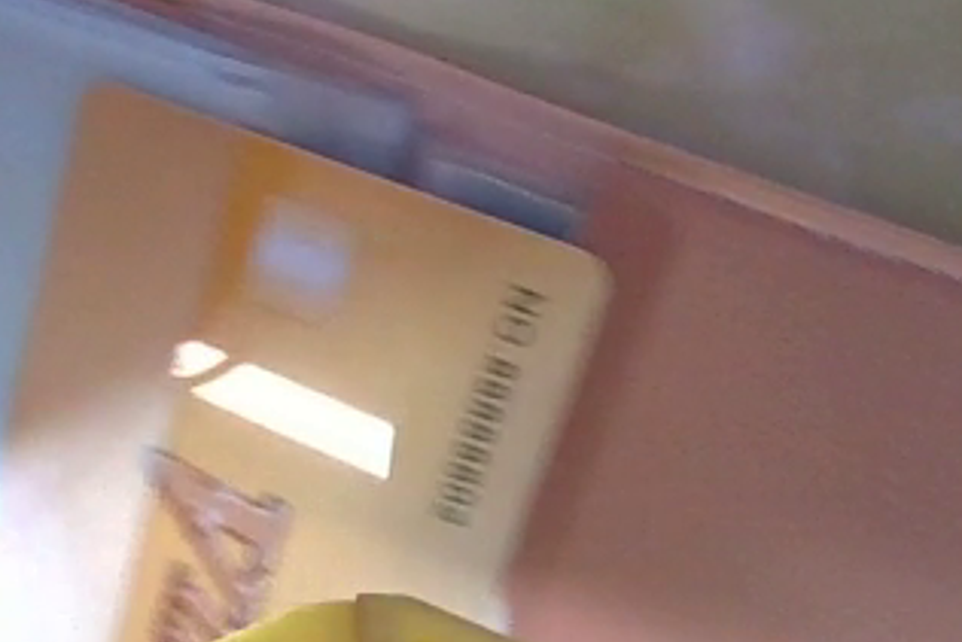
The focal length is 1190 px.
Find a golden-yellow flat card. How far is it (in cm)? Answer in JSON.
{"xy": [327, 375], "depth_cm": 12.3}
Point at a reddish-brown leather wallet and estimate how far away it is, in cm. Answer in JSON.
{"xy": [844, 467], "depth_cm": 11.2}
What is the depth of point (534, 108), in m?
0.114
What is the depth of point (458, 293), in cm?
11.7
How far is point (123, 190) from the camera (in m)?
0.128
